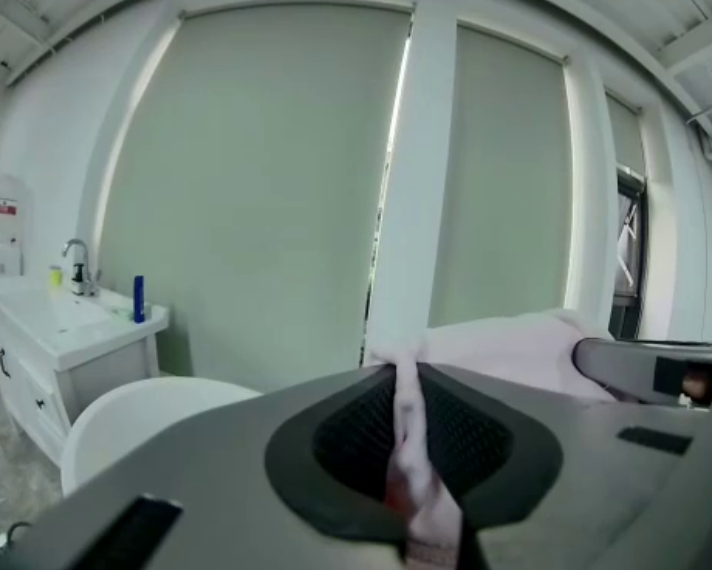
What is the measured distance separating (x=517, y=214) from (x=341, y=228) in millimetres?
806

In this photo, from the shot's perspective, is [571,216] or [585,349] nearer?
[585,349]

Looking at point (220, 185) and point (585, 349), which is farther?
point (220, 185)

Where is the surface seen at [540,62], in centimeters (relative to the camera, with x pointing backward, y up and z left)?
(-73.3, 131.9, -104.2)

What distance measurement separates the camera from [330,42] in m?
0.826

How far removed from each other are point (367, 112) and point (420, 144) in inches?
12.79

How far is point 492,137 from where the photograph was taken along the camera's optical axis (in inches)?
32.95

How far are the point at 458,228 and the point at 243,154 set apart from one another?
1.003 metres

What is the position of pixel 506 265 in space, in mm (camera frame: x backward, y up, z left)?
(-910, 74, -673)

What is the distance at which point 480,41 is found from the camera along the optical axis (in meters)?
0.756

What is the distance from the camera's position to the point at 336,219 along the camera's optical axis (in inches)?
36.51

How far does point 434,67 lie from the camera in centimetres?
70.4

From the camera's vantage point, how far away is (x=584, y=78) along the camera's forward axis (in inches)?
23.74

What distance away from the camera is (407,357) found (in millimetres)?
109

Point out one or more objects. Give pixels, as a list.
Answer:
- pink fabric (409, 449)

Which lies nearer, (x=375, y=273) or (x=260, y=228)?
(x=375, y=273)

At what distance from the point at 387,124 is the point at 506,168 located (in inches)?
23.39

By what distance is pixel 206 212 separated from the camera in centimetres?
96.4
